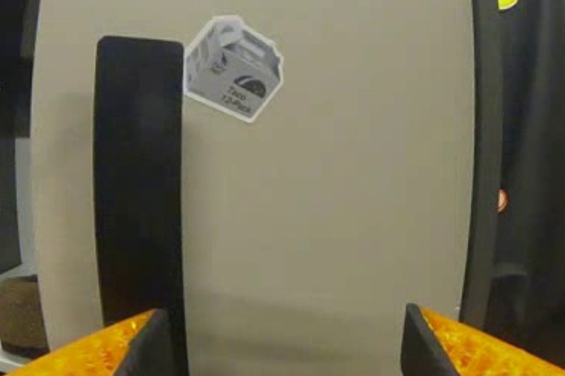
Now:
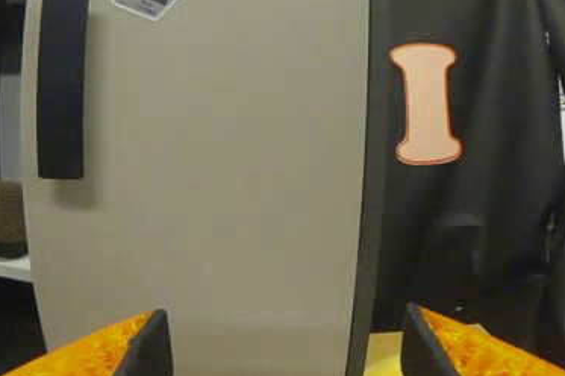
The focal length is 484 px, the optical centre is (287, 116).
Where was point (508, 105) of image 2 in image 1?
[551, 151]
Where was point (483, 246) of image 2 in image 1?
[527, 294]
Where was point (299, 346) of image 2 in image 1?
out of view
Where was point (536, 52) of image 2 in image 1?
out of view
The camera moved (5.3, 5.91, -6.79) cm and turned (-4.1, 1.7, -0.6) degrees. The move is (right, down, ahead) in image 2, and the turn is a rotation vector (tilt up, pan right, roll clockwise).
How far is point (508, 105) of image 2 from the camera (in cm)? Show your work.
Same point in image 1: (551, 151)
Lens distortion: too large to triangulate
Depth ≈ 117.2 cm
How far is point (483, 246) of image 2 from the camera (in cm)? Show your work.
Same point in image 1: (527, 294)
Lens distortion: too large to triangulate
Depth ≈ 116.1 cm
